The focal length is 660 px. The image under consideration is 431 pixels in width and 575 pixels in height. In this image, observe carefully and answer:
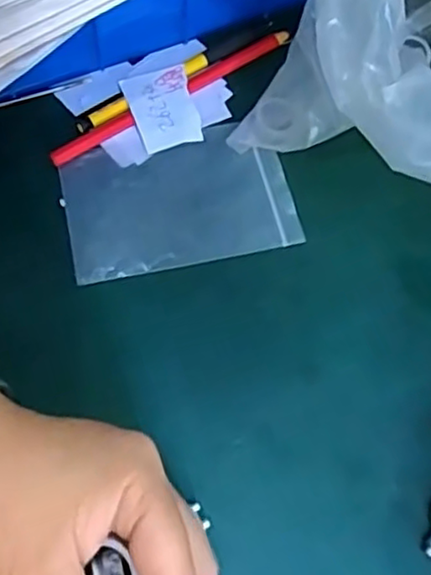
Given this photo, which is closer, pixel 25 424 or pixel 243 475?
pixel 25 424

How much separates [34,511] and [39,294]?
0.146 m

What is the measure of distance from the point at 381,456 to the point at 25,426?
6.95 inches

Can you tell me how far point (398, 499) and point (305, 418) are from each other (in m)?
0.052

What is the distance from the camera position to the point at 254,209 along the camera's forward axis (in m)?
0.372

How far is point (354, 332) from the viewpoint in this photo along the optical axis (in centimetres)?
35.8

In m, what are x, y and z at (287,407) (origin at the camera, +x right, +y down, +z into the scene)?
(0.034, 0.057, 0.344)

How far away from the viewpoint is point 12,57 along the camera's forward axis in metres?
0.272

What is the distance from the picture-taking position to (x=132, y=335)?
0.348 metres

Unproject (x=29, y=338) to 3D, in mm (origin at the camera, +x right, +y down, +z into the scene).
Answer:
(-96, 25, 346)

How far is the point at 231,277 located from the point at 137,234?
56 mm

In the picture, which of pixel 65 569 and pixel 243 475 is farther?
pixel 243 475

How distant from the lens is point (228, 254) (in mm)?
364

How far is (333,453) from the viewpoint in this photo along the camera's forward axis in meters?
0.339

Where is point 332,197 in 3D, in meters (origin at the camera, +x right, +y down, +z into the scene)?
(0.066, -0.052, 0.378)

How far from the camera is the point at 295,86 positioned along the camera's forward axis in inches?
14.94

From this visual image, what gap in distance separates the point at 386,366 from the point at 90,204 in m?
0.177

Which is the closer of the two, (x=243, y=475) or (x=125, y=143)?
(x=243, y=475)

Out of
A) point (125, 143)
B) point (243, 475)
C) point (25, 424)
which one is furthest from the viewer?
point (125, 143)

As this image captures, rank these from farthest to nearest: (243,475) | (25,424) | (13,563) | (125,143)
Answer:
(125,143) → (243,475) → (25,424) → (13,563)

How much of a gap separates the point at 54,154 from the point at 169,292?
102 mm

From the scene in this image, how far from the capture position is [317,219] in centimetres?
37.3

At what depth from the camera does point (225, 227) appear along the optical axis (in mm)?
369
